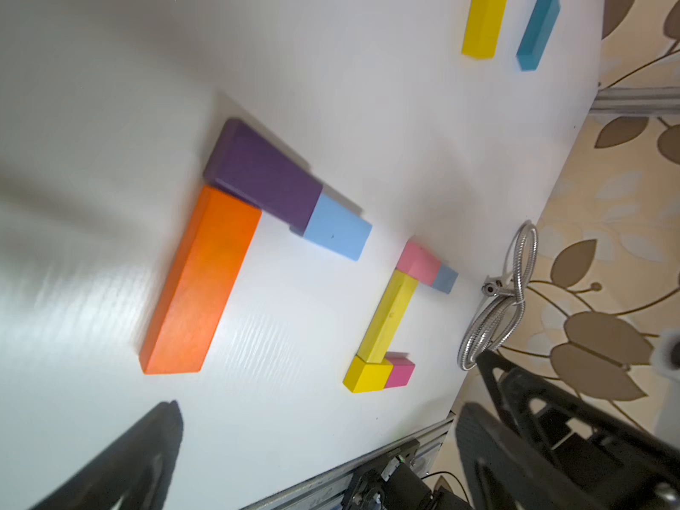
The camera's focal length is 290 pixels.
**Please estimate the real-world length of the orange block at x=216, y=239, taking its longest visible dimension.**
Approx. 0.09 m

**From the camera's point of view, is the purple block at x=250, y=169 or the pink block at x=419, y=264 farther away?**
The pink block

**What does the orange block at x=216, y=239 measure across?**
Approx. 0.03 m

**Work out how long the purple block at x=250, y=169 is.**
Approx. 0.06 m

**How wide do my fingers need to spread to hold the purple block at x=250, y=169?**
Approx. 0.03 m

